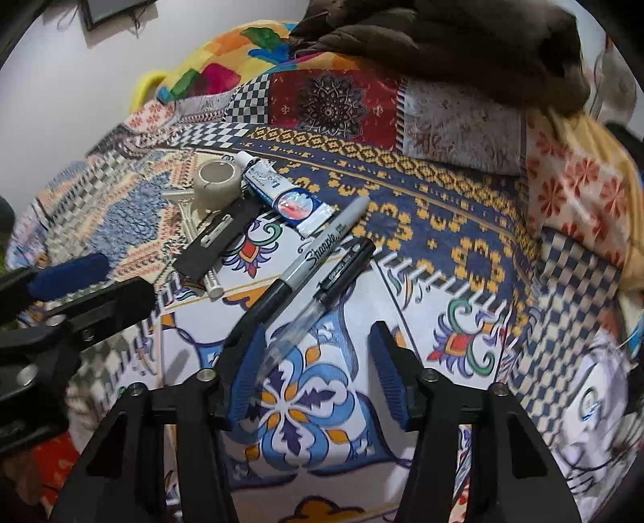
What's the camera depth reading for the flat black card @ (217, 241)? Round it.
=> 15 cm.
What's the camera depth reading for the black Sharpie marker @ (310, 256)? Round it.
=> 14 cm.
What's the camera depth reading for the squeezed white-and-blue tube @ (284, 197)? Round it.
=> 17 cm.
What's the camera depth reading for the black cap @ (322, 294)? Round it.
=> 13 cm.
